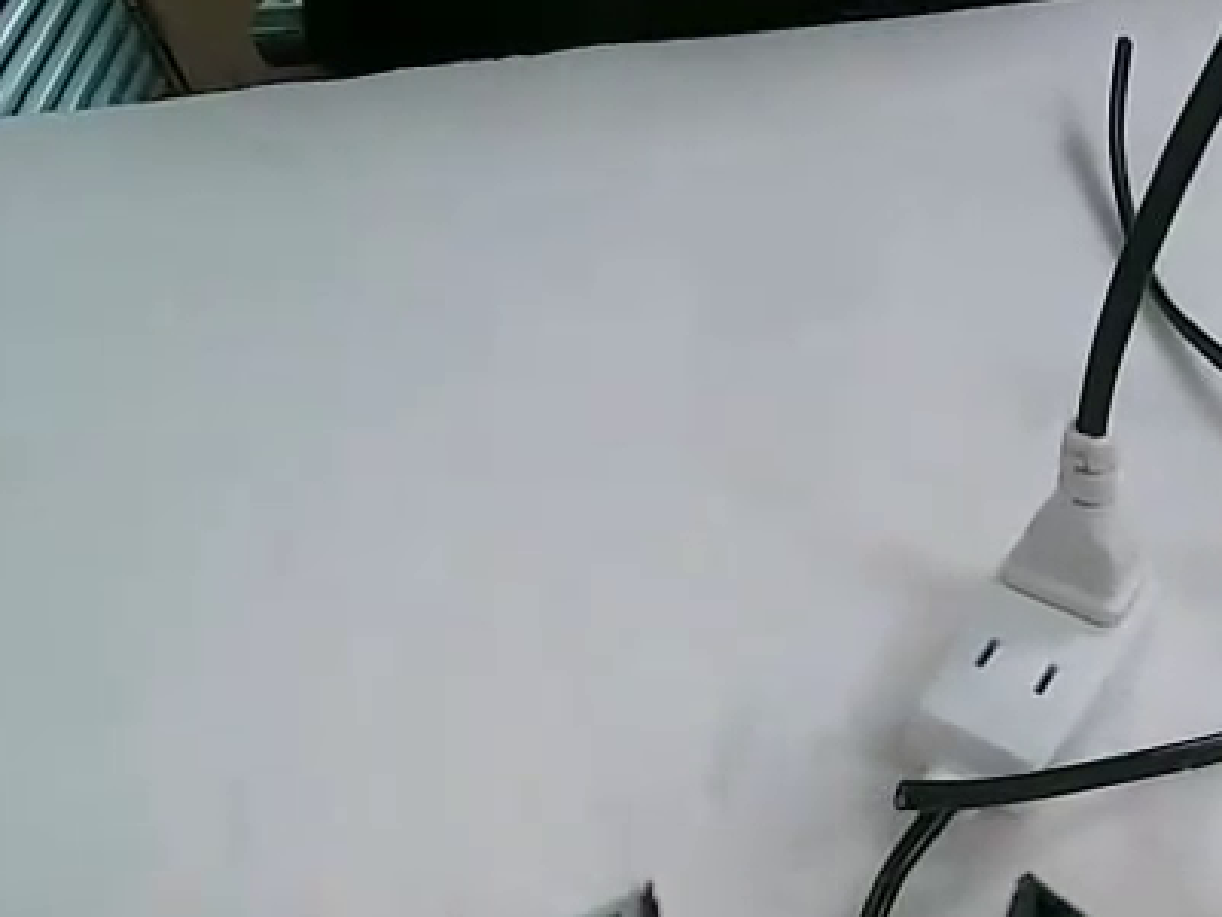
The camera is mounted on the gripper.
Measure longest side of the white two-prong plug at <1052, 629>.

1.9 inches

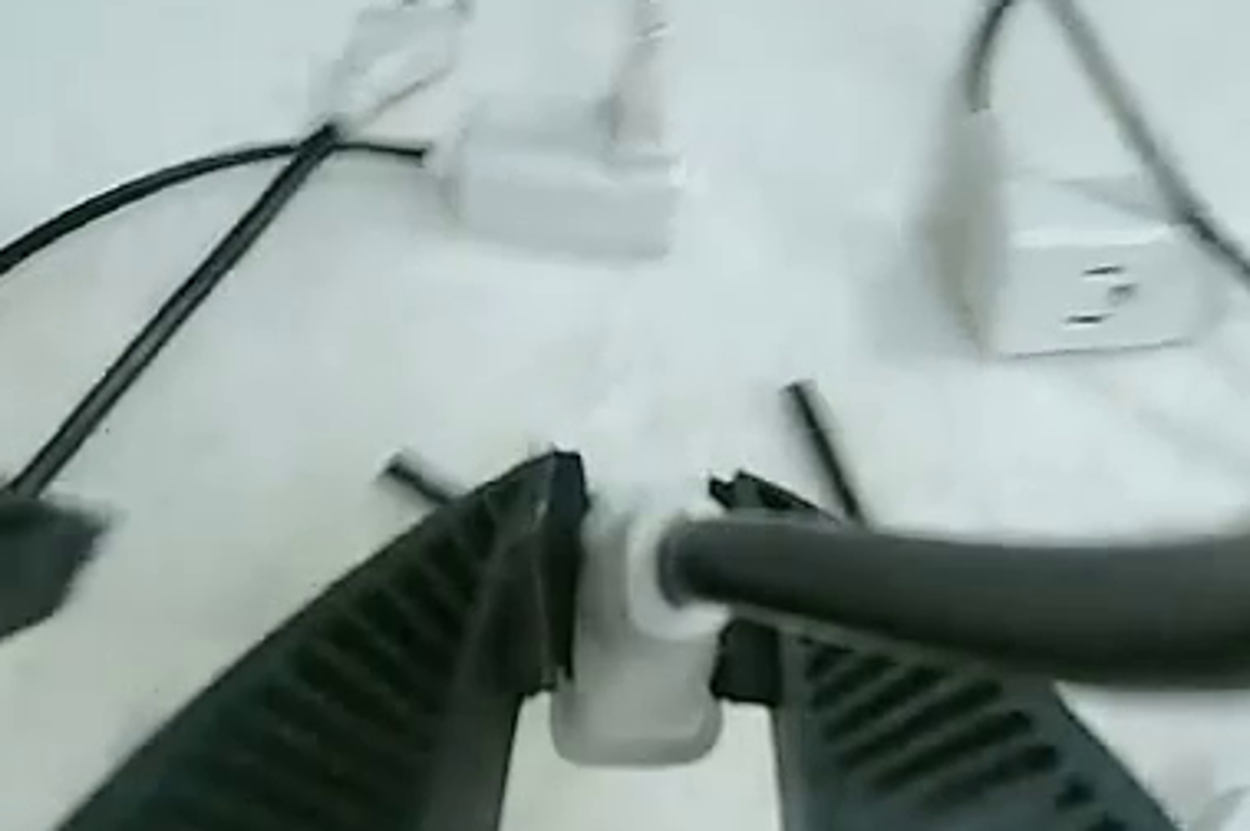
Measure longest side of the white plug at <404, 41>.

1.6 inches

